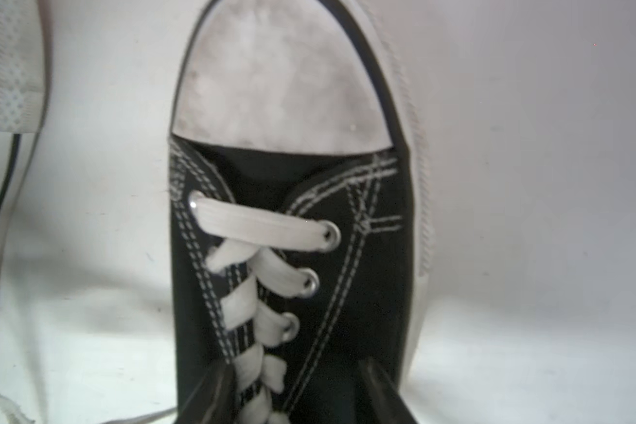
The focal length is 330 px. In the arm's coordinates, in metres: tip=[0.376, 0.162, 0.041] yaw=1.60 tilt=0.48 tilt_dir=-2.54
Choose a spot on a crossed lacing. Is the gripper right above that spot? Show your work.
Crossed lacing: at (253, 231)
Where the gripper would land: (291, 378)
Offset right in the image ≈ -0.010 m
Offset up in the image ≈ 0.040 m
Image right, in the arm's axes = (cos(yaw), sin(yaw)) = (cos(1.60), sin(1.60)) = (-0.029, 1.000)
Image up, in the arm's axes = (-sin(yaw), cos(yaw)) = (-1.000, -0.029)
Move = offset right × image right + offset up × image up = -0.010 × (-0.029, 1.000) + 0.040 × (-1.000, -0.029) = (-0.040, -0.011) m
Goal = tip + move = (0.376, 0.162) + (-0.040, -0.011) = (0.336, 0.151) m
Length of the move = √((-0.040)² + (-0.011)²) = 0.041 m
Lined up (within 0.02 m)? 0.041 ≥ 0.02, so no
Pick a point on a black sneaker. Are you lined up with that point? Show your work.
Black sneaker: at (302, 226)
Where the gripper would land: (291, 378)
Offset right in the image ≈ 0.003 m
Offset up in the image ≈ 0.042 m
Image right, in the arm's axes = (cos(yaw), sin(yaw)) = (cos(1.60), sin(1.60)) = (-0.029, 1.000)
Image up, in the arm's axes = (-sin(yaw), cos(yaw)) = (-1.000, -0.029)
Move = offset right × image right + offset up × image up = 0.003 × (-0.029, 1.000) + 0.042 × (-1.000, -0.029) = (-0.042, 0.002) m
Goal = tip + move = (0.376, 0.162) + (-0.042, 0.002) = (0.334, 0.164) m
Length of the move = √((-0.042)² + 0.002²) = 0.042 m
Lined up (within 0.02 m)? 0.042 ≥ 0.02, so no
